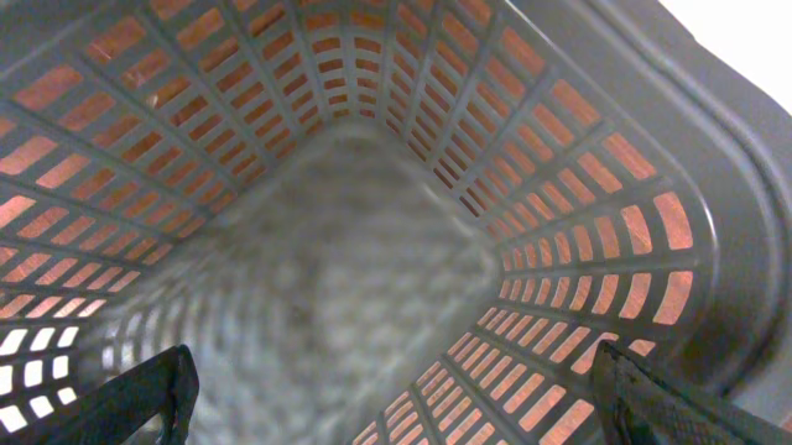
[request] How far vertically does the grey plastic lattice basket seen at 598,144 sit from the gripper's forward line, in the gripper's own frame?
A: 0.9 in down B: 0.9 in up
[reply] B
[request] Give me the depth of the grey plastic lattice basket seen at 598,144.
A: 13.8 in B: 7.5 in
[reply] B
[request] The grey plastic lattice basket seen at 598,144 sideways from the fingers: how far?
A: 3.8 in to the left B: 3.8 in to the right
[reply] B
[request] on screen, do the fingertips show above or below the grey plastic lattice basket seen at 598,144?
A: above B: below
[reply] B
